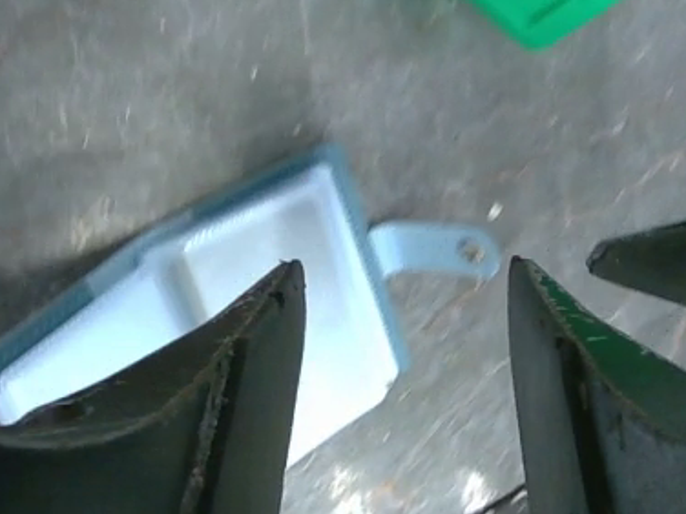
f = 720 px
As for pixel <602, 347> and pixel <619, 414>, the farther away is pixel <602, 347>.
The range from the camera to pixel <64, 330> is 20 centimetres.
The image puts pixel <73, 359> at a depth of 20 centimetres.
Between pixel <661, 416> and pixel <482, 157>, the one more in the foreground is pixel <661, 416>.
From the lens, pixel <15, 370> is about 19 centimetres away.
